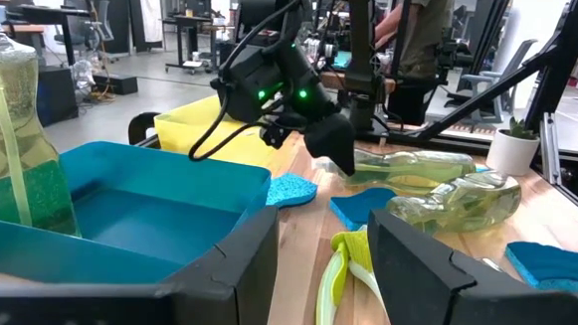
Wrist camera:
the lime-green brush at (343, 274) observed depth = 12.2 inches.
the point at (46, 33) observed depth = 139.6 inches.
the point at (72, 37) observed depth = 144.3 inches.
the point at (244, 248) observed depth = 2.9 inches.
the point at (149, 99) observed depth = 149.1 inches.
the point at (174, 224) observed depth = 15.4 inches.
